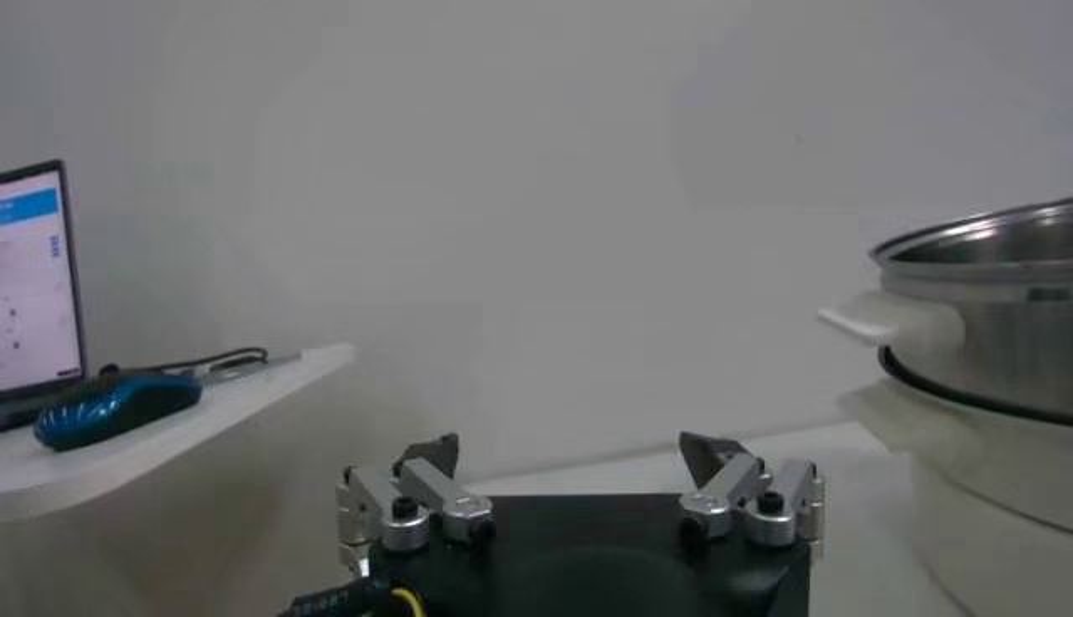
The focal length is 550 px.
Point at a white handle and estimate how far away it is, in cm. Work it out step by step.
Pixel: (881, 317)
Opposite edges: (826, 308), (963, 335)
Apparent span = √((963 - 826)² + (335 - 308)²) = 140 px
True span ≈ 8.2 cm
Distance = focal length × true span / apparent span = 550 × 8.2 / 140 = 32.2 cm
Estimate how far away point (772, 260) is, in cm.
62.1
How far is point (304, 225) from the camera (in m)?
0.672
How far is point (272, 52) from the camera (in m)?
0.643
